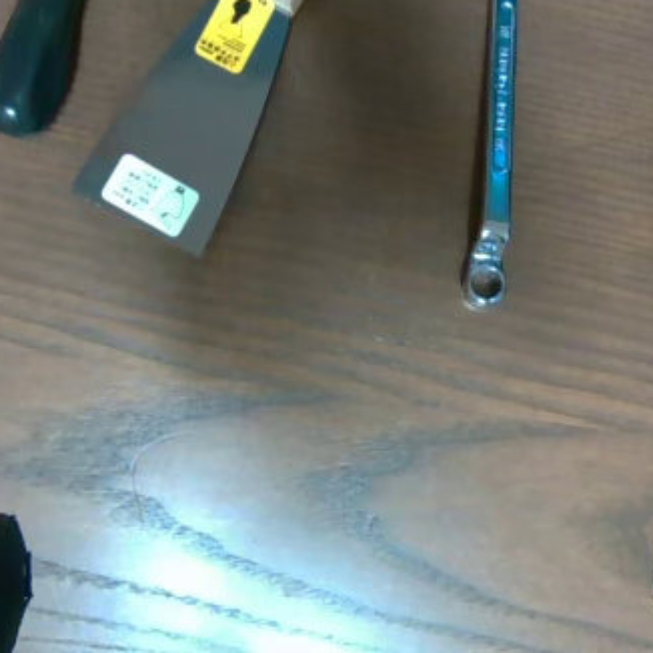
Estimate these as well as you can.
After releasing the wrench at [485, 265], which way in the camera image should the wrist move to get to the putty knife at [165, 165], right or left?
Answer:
left
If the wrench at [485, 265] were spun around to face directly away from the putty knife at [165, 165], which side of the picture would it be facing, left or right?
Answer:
right
